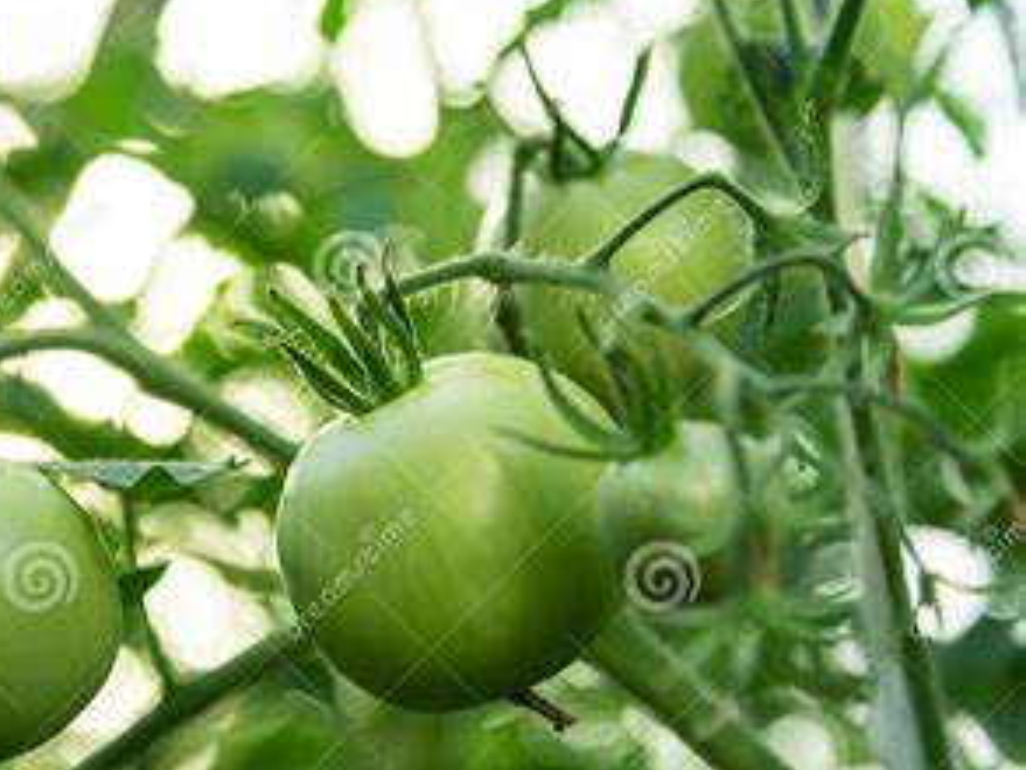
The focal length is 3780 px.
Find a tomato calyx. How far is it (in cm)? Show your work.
Pixel: (348, 341)
Endpoints: (243, 323), (421, 362)
Size in the image = sqrt((421 - 243)^2 + (362 - 323)^2) = 182 px
True size ≈ 3.3 cm
Distance from the camera = focal length * true size / size in the image = 3780 * 3.3 / 182 = 68.5 cm
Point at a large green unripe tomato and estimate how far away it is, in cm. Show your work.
Pixel: (446, 537)
Endpoints: (407, 705), (491, 355)
Size in the image = sqrt((491 - 407)^2 + (705 - 355)^2) = 360 px
True size ≈ 6.4 cm
Distance from the camera = focal length * true size / size in the image = 3780 * 6.4 / 360 = 67.2 cm
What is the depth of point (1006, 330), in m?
0.89
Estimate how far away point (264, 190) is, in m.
0.93
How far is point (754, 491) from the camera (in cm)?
62.2
